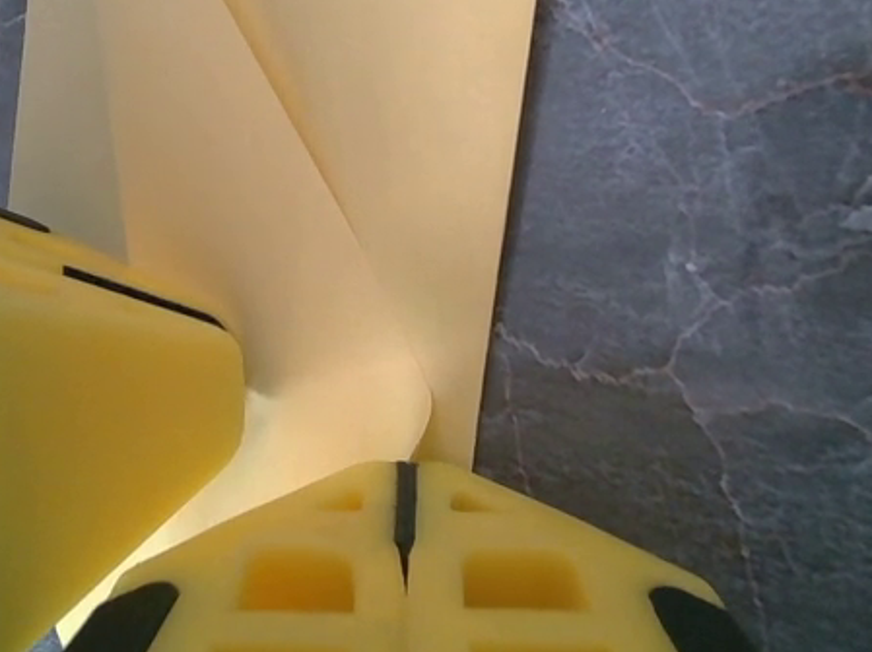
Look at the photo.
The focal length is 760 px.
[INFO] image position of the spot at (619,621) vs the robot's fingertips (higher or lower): lower
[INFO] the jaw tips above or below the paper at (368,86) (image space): below
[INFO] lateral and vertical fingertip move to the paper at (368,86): 0.6 centimetres to the left, 4.5 centimetres up
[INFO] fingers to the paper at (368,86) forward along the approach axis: 2.4 centimetres
